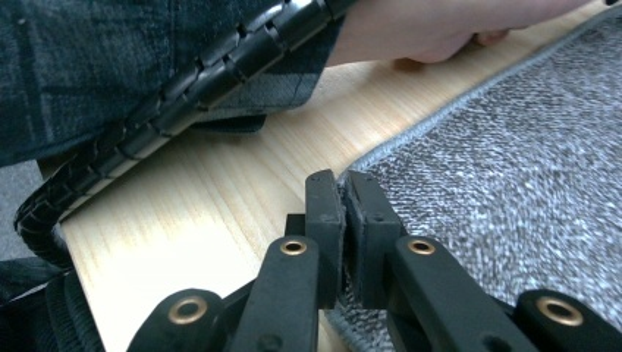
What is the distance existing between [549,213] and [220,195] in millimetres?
120

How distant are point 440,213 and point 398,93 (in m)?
0.071

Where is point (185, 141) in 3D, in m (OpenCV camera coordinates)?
(-0.052, -0.014, 0.133)

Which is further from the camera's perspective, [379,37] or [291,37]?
[379,37]

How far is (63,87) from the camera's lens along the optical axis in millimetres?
89

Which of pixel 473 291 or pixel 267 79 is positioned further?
pixel 267 79

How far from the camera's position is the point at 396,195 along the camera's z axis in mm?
99

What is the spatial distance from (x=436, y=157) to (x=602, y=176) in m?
0.062

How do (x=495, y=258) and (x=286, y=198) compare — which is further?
(x=286, y=198)

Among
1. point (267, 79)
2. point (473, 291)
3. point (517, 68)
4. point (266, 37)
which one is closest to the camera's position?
point (473, 291)

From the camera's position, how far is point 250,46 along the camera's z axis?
0.278ft

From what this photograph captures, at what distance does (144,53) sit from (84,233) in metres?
0.068

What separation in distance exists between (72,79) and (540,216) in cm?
15.6

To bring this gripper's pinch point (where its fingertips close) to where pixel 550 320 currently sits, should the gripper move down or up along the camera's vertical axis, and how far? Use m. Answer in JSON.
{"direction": "down", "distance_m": 0.017}

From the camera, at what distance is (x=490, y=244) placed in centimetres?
9.1

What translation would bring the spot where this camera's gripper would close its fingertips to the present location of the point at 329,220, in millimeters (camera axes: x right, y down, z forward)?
(-4, 4, -39)

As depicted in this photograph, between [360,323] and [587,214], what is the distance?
95 millimetres

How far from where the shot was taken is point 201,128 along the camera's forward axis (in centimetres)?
12.2

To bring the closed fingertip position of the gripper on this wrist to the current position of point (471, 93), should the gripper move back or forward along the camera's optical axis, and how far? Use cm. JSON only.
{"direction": "forward", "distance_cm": 3.1}

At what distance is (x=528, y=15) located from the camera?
119mm

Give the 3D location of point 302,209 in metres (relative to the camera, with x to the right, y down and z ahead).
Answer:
(-0.003, 0.012, 0.118)

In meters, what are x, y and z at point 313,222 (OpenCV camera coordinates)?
(0.001, 0.011, 0.073)

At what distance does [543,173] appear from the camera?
0.106 m

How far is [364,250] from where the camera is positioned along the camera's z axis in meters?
0.072

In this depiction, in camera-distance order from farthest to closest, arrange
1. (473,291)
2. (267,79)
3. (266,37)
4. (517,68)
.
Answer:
(517,68) > (267,79) > (266,37) > (473,291)

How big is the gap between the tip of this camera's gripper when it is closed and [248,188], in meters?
0.034

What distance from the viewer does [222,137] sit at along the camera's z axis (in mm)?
135
